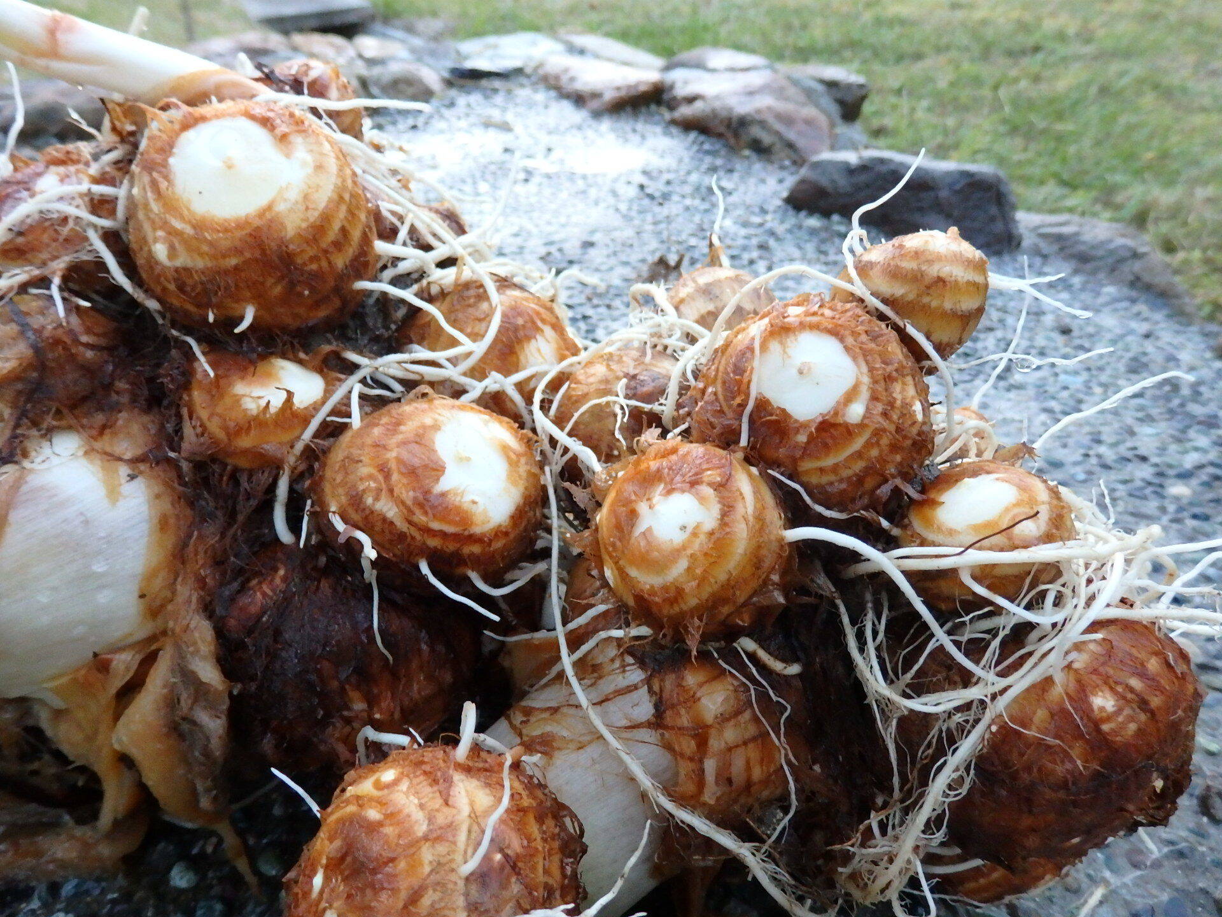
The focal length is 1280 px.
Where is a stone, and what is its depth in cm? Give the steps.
Location: (916, 197)
Endpoints: (799, 175), (1014, 216)
Size in the image = √((1014 - 799)² + (216 - 175)²) = 219 px
True size ≈ 25.0 cm
Depth = focal length · true size / size in the image = 1280 · 25.0 / 219 = 146.1 cm
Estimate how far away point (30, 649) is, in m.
0.56
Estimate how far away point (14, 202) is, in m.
0.58
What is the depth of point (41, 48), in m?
0.58
